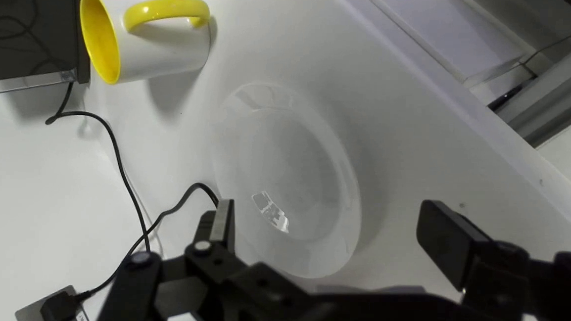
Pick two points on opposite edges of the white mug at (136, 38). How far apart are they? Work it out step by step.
True size: about 12.4 cm
Opposite edges: (84, 38), (211, 38)
Apparent size = 211 - 84 = 127 px
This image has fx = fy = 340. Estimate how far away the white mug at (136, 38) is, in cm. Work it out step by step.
Distance from the camera = focal length * true size / apparent size = 340 * 12.4 / 127 = 33.2 cm
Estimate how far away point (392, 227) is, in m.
0.253
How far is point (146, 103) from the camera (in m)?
0.502
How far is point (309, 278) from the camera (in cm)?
34.8
